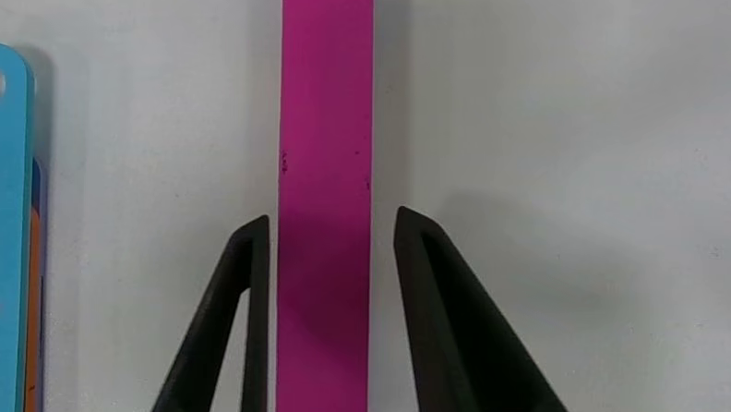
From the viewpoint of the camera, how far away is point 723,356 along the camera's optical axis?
13.5 cm

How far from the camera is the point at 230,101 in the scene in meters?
0.141

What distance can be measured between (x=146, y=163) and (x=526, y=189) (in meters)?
0.087

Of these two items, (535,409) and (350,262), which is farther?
(350,262)

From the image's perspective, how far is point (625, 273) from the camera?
0.450 ft

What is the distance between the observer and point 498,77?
142 millimetres

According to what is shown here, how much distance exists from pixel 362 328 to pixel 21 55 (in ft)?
0.347

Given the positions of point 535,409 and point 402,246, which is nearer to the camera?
point 535,409

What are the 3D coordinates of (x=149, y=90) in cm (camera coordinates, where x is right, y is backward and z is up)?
(-5.2, -14.1, 2.8)

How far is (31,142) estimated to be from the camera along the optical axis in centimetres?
13.0

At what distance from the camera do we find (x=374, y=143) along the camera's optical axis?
0.459 ft

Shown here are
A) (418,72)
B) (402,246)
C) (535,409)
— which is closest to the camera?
(535,409)

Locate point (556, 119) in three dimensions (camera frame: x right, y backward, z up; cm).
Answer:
(4.1, -14.1, 1.9)

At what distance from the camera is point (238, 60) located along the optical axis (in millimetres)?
142

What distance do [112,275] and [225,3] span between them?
70mm

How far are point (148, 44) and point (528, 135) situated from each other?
0.297 feet

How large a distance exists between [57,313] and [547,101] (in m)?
0.123

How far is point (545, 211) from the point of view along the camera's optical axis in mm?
139

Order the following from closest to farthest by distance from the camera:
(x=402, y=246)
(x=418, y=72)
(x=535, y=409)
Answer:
(x=535, y=409), (x=402, y=246), (x=418, y=72)

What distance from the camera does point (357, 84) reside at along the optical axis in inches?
5.13

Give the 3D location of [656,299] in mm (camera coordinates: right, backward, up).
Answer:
(62, -136, -20)

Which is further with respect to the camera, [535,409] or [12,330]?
[12,330]
